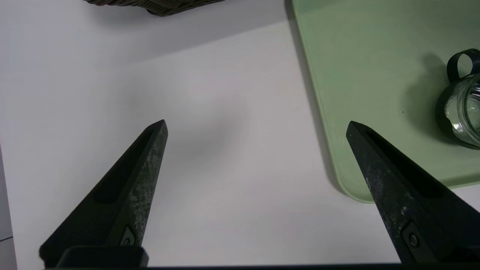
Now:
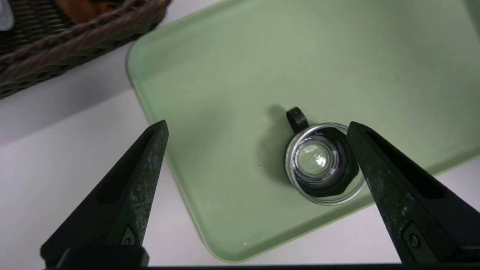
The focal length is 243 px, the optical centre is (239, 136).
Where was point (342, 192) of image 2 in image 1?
out of view
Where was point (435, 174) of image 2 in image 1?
out of view
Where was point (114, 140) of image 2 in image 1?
[261, 65]
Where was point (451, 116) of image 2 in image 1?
out of view
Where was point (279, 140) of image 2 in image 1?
[429, 91]
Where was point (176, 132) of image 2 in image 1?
[324, 67]
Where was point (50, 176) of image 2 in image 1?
[196, 87]
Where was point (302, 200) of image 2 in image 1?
[444, 156]
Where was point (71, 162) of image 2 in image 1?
[218, 78]
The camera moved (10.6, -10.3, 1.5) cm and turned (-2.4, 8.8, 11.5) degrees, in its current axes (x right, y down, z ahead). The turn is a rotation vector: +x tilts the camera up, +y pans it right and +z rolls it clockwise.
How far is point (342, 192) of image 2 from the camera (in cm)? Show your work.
In image 1: out of view, so can't triangulate
Depth ≈ 23.7 cm
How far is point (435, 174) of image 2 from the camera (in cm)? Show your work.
In image 1: out of view, so can't triangulate
Depth ≈ 27.0 cm
